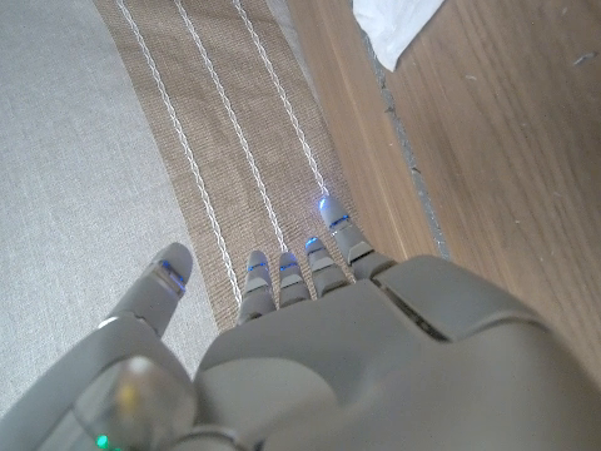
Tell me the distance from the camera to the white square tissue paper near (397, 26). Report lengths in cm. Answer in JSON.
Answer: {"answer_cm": 20.9}
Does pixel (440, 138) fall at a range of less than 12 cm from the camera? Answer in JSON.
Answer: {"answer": false}
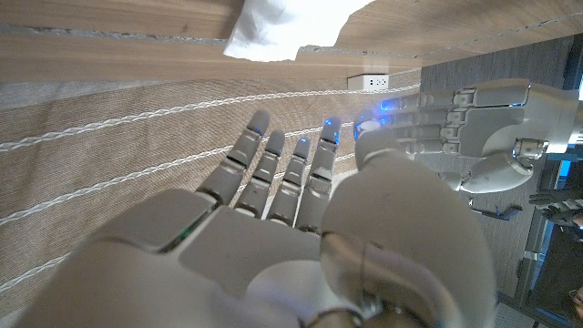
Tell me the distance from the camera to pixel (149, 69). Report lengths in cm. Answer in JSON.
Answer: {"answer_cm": 33.3}
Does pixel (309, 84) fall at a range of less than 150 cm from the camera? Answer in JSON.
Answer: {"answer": true}
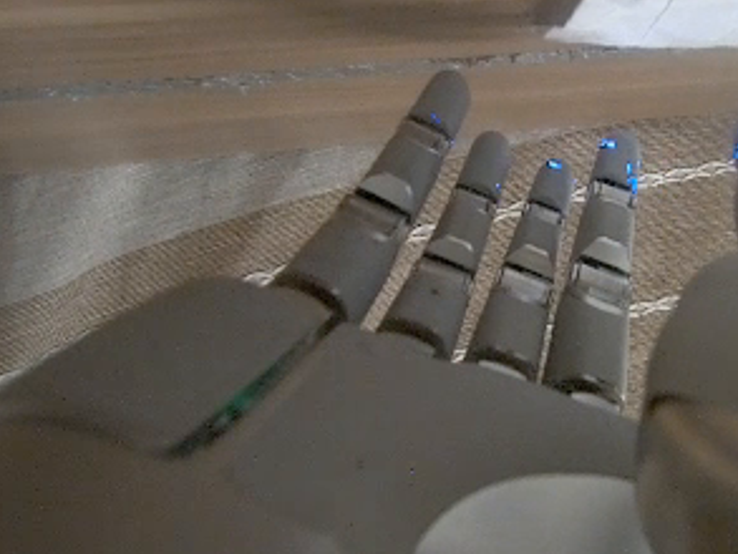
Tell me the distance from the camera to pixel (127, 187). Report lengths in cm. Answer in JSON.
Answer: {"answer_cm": 54.2}
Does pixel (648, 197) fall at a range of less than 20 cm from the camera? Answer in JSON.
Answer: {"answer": false}
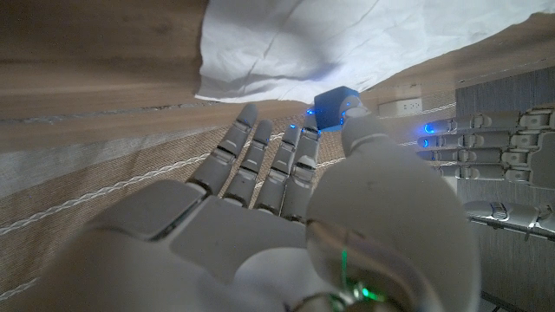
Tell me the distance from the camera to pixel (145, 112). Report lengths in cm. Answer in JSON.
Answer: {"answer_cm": 21.4}
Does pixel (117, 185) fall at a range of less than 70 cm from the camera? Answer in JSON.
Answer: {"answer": true}
